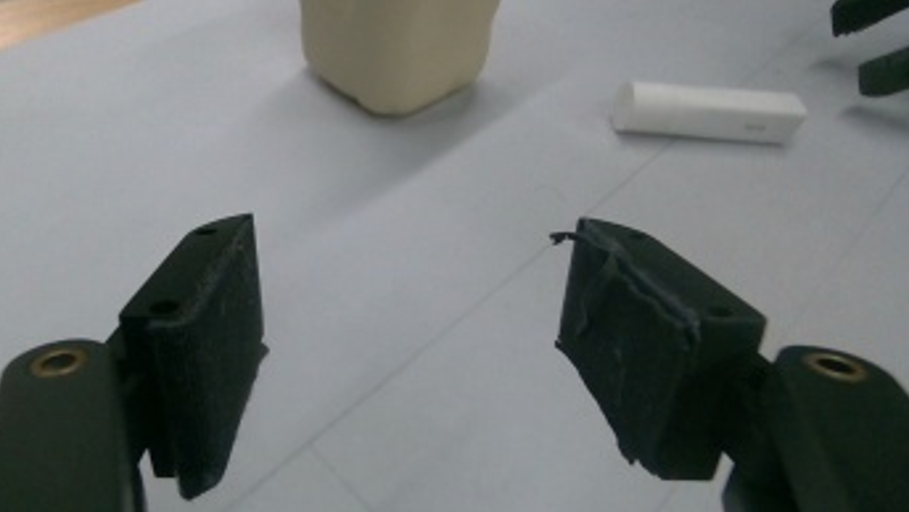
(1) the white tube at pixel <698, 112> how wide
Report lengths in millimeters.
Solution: 23
